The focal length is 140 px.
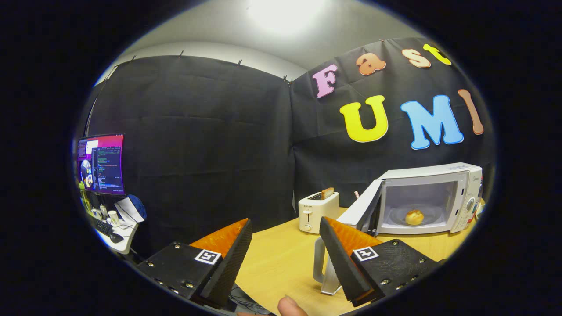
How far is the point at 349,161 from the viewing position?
31.92 inches

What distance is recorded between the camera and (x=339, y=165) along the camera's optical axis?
86.6 centimetres

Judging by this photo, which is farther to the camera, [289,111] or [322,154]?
[289,111]

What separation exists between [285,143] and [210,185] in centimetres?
65.2

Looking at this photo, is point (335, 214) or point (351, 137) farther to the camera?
point (351, 137)

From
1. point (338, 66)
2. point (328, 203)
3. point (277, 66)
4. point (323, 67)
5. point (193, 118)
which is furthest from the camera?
point (277, 66)

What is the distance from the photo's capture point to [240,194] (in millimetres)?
865

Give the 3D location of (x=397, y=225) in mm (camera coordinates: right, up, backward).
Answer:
(387, -246, -336)

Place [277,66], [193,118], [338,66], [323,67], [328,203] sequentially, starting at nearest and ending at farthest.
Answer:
[328,203] < [193,118] < [338,66] < [323,67] < [277,66]

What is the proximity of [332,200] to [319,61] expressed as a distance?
2.560m

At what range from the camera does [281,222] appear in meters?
1.025

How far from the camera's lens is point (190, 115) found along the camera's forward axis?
69.4cm

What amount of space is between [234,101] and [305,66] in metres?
2.012

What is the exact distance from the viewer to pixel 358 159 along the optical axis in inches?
30.27

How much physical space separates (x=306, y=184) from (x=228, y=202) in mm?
582

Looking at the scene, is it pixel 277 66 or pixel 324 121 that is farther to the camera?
pixel 277 66

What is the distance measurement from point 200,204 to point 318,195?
0.663 metres

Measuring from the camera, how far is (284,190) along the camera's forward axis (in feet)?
3.481

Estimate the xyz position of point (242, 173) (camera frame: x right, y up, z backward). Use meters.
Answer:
(-0.271, -0.071, -0.887)

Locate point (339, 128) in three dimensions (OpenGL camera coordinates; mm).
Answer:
(352, 259, -859)

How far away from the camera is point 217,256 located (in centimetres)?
6.3

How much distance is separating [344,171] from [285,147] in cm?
49.0

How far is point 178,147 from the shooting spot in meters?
0.652
